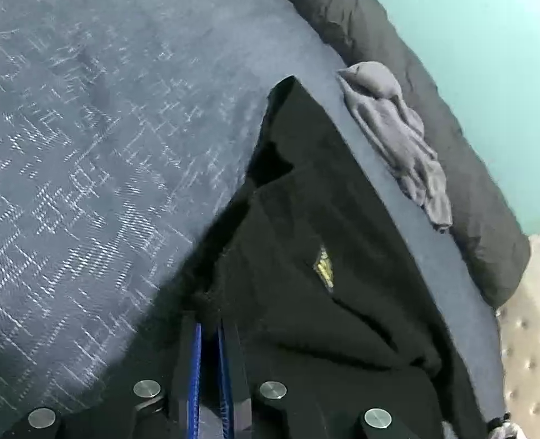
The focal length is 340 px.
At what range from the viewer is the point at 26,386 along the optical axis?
8.4 cm

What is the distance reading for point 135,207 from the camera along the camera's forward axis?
0.516ft

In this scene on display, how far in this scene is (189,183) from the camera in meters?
0.20

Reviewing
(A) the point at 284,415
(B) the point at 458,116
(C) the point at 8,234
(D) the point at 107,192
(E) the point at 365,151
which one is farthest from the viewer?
(B) the point at 458,116

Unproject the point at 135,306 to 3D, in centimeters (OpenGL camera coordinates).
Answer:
(-5.7, -3.8, -13.6)

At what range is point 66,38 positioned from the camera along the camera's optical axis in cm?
16.0

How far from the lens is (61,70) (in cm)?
14.9

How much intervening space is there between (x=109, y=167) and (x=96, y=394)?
0.11 metres

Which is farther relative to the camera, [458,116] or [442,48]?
[458,116]

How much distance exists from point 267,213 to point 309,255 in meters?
0.05

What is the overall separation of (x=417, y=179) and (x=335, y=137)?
420mm

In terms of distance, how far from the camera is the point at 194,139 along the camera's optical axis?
21.8cm

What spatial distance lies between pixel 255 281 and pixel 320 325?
0.206 feet

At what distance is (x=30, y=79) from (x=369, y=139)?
598 mm

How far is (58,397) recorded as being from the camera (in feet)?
0.30

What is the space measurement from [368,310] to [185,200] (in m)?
0.21

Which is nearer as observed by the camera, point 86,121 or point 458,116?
point 86,121

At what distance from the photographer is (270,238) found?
0.22m

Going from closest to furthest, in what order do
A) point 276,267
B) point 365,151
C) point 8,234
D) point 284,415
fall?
point 284,415 < point 8,234 < point 276,267 < point 365,151

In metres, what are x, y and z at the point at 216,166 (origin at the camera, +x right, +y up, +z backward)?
(-0.035, 0.035, -0.224)

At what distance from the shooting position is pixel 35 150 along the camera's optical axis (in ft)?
0.40

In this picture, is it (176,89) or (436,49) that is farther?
(436,49)

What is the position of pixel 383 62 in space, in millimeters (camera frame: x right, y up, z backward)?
(304, 394, -775)
